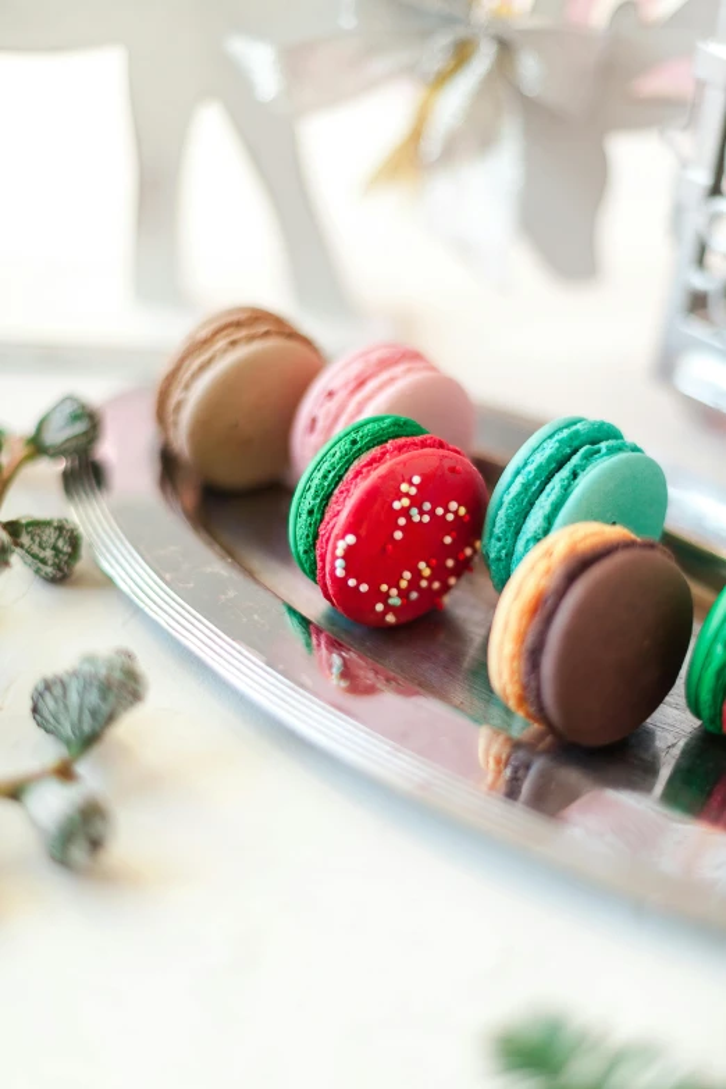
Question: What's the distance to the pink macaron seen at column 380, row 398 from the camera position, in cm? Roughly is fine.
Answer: 40 centimetres

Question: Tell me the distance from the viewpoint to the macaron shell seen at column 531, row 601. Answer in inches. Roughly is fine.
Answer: 13 inches

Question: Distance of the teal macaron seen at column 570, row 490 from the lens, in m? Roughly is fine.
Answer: 0.36 metres

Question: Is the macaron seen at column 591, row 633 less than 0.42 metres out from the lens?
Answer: yes

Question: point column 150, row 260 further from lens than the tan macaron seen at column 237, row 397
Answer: yes

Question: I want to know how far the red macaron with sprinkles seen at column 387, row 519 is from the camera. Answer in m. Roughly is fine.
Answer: 0.36 metres

